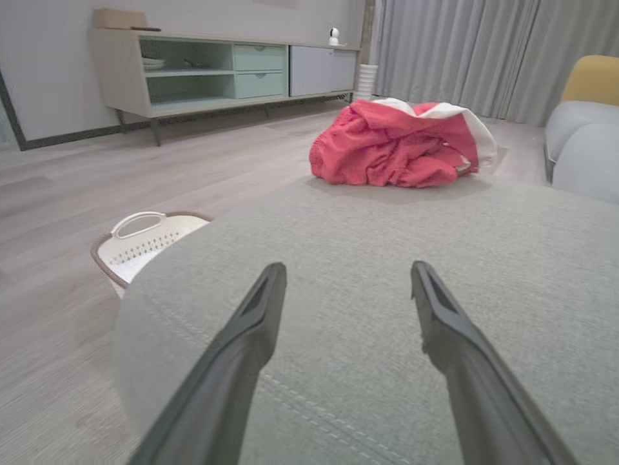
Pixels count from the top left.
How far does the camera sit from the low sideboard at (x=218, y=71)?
approx. 1882 mm
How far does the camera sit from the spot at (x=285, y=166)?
approx. 1561 mm
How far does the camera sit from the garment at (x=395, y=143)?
approx. 393 mm
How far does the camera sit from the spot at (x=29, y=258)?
approx. 895 mm
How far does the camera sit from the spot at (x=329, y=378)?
approx. 188 mm
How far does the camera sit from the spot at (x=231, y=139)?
approx. 1936 mm
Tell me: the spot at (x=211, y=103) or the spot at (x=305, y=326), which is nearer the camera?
the spot at (x=305, y=326)
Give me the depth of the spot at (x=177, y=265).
approx. 295 mm
